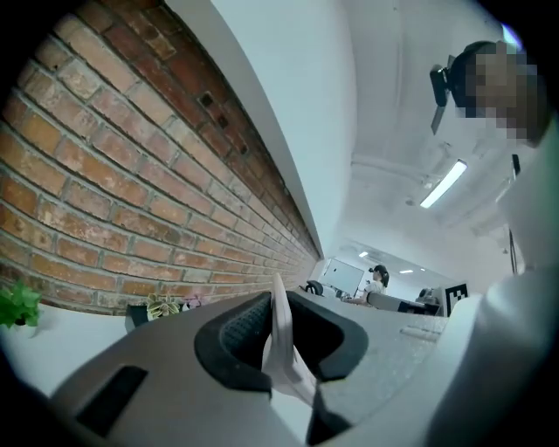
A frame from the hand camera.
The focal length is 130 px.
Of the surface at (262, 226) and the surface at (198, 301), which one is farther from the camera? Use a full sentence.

Ranking the surface at (198, 301) and the surface at (262, 226) by depth, the farther comes out as the surface at (262, 226).

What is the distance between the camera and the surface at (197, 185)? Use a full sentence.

The scene depth at the surface at (197, 185) is 13.0 inches.

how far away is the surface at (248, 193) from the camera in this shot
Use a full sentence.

The scene depth at the surface at (248, 193) is 20.2 inches.

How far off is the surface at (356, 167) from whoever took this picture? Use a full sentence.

The surface at (356, 167) lies at roughly 72.0 inches from the camera.

